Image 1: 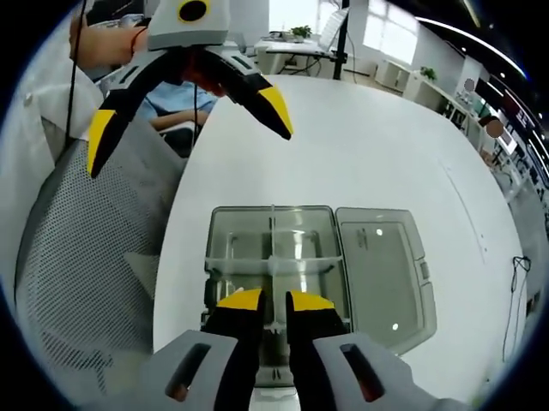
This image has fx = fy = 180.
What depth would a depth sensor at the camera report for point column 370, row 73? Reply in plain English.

Its depth is about 3.213 m.

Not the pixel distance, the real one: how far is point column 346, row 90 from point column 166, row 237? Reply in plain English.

Approximately 0.659 m.

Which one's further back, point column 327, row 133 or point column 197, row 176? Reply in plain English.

It's point column 327, row 133.

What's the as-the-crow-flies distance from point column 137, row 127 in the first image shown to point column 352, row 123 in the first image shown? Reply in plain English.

It comes to 0.413 m.

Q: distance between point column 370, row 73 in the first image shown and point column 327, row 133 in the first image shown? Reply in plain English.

My estimate is 5.040 m.

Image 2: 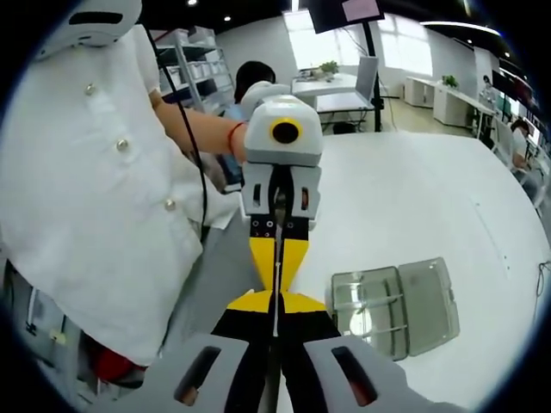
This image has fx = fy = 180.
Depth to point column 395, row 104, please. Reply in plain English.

The depth is 3.063 m.

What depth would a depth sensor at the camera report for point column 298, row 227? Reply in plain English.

Somewhere near 0.156 m.

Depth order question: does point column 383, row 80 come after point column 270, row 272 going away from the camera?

Yes.

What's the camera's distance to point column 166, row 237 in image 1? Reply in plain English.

About 0.198 m.

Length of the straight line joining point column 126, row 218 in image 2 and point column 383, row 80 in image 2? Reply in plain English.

5.237 m or so.

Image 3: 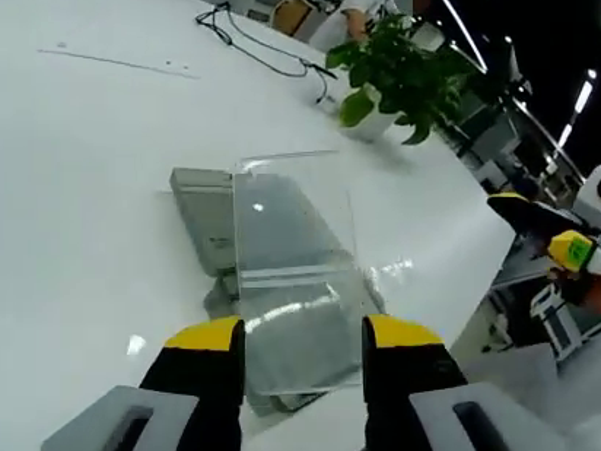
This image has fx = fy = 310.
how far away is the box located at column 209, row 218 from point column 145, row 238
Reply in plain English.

Roughly 0.063 m.

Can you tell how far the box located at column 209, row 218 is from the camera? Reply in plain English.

0.273 m or so.

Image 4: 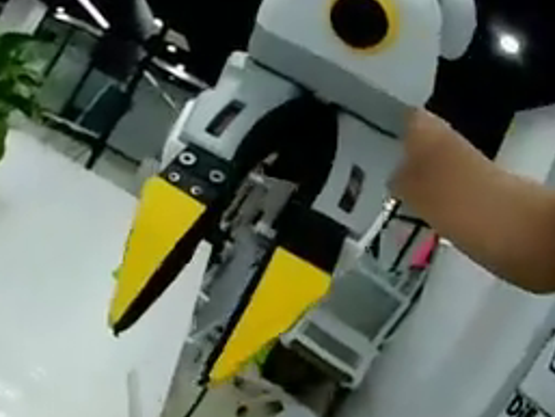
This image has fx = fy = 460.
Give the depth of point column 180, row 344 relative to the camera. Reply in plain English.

Roughly 0.674 m.

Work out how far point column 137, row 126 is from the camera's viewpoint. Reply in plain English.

I'd say 5.108 m.

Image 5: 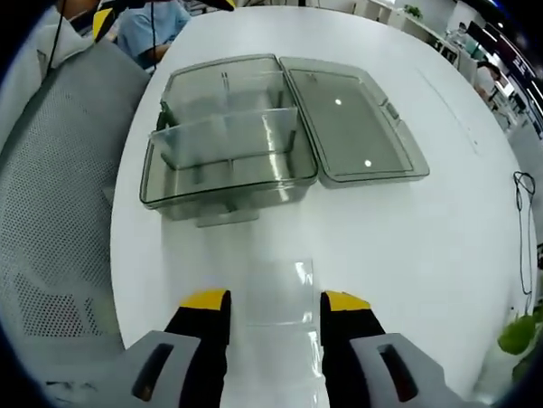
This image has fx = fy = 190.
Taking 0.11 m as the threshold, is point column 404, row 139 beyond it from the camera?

Yes.

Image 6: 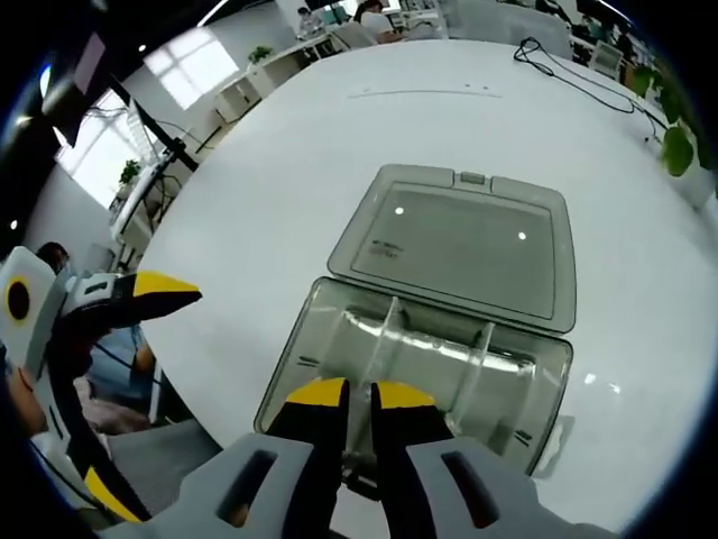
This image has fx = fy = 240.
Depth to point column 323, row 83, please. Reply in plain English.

0.489 m or so.

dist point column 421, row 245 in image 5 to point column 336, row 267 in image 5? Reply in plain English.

approx 0.094 m

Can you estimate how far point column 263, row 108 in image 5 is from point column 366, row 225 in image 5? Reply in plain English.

Around 0.154 m.

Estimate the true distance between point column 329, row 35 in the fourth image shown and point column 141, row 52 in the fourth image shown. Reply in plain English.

My estimate is 2.123 m.

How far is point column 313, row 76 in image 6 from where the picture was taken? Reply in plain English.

Roughly 0.576 m.

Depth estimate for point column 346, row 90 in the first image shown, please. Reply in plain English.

0.491 m or so.

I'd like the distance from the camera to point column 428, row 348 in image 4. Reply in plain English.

Close to 2.460 m.

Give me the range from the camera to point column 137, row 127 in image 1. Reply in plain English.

Close to 0.180 m.

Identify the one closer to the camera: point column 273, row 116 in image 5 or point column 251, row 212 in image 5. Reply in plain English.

Point column 273, row 116 in image 5 is the nearer one.

